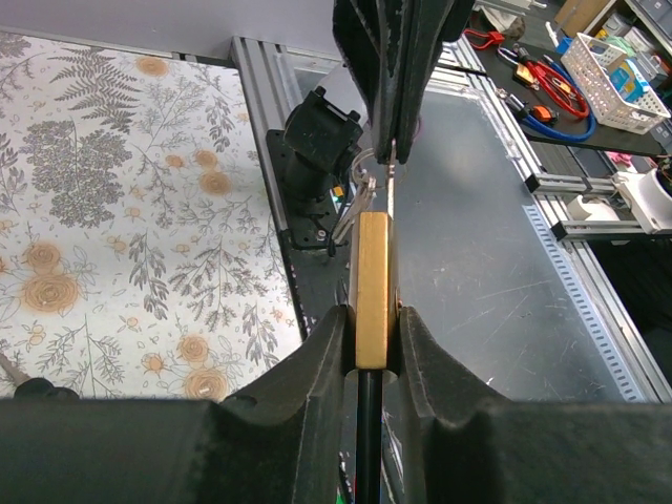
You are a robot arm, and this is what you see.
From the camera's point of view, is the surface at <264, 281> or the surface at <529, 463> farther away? The surface at <264, 281>.
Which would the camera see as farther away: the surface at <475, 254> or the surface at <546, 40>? The surface at <546, 40>.
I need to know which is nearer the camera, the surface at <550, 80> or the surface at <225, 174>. The surface at <225, 174>.
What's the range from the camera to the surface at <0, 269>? 451 millimeters.
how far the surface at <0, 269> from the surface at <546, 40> 3696 millimeters.
